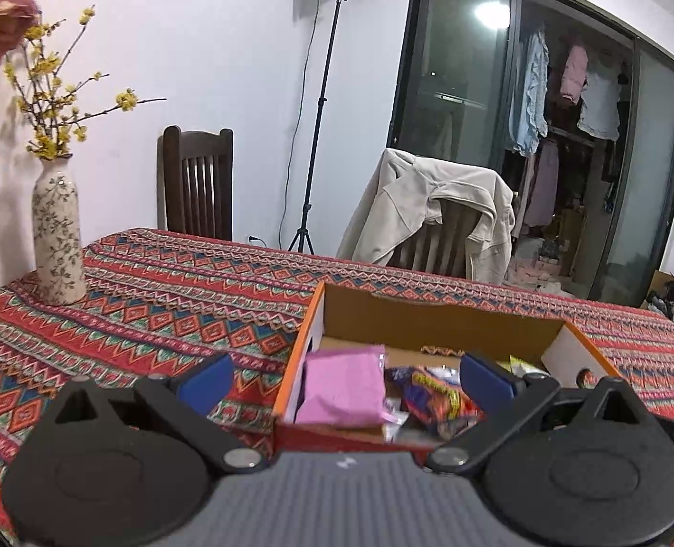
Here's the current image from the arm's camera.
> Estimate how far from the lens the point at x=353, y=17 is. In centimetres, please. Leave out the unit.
154.8
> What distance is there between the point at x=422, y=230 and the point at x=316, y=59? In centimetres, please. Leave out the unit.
109.3
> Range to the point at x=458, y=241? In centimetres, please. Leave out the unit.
123.3
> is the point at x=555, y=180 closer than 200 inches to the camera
Yes.
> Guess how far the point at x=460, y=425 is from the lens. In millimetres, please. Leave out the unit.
245
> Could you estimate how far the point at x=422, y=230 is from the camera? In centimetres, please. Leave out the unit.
123.9
